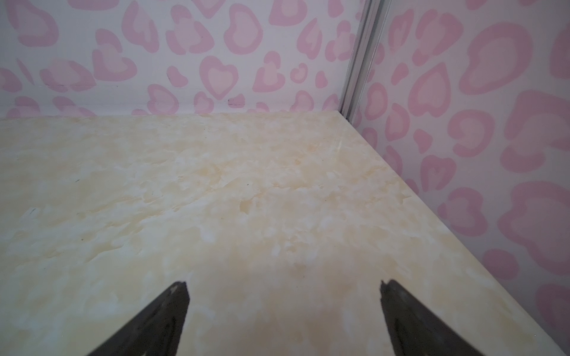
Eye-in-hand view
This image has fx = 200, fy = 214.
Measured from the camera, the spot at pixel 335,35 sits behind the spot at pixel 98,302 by 244 millimetres.
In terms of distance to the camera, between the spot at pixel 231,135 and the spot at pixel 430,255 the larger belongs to the spot at pixel 231,135.
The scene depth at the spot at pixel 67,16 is 303 millimetres.
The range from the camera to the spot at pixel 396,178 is 309 millimetres.
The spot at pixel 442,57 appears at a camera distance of 294 millimetres.
